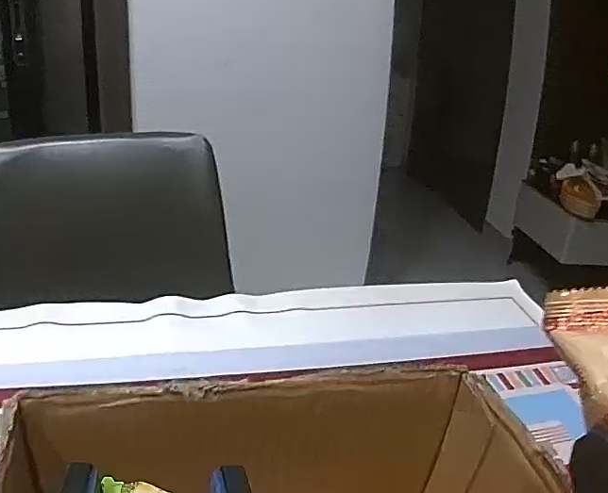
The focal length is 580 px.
Depth of the point at <394, 121> from the viewer? Give it in centimeters.
Answer: about 355.2cm
Depth of the point at <495, 468> from the viewer? Give it in centimeters.
Answer: about 26.6cm
Depth of the point at <353, 339> from the viewer? Give it in centimeters.
Answer: about 58.0cm
Depth of the point at <369, 166> from the viewer? Give it in centimeters.
Answer: about 142.8cm
Depth of the point at <198, 279> from the viewer? Give it in centimeters.
Answer: about 83.0cm
Depth of the point at <298, 162> from the viewer? Give it in centimeters.
Answer: about 137.0cm
What's the depth of the point at <282, 384> in this frame? Give it in centimeters.
Answer: about 26.8cm
Please give distance of the point at <353, 339> from the point at <298, 162>. Give it in centimeters.
Answer: about 84.3cm
